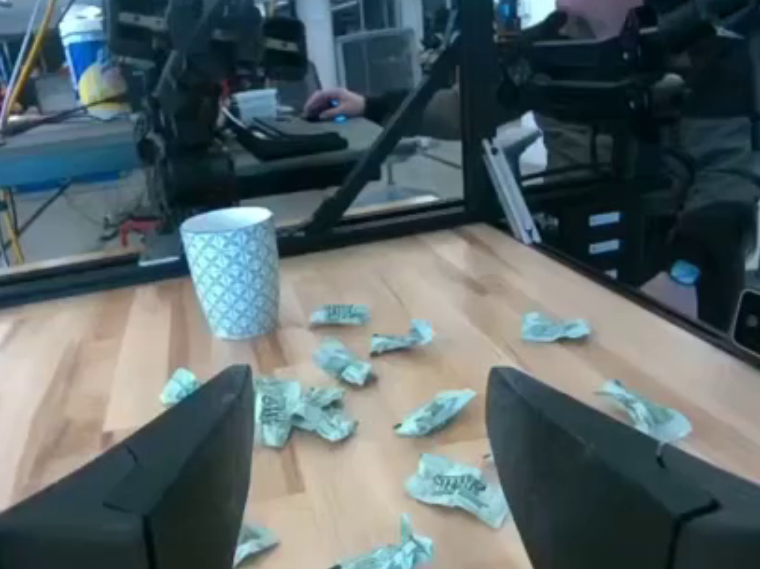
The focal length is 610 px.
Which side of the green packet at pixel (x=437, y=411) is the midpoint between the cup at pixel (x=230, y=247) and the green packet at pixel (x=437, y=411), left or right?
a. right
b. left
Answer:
b. left
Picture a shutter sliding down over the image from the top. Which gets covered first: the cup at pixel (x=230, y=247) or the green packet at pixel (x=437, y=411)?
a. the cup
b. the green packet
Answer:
a. the cup
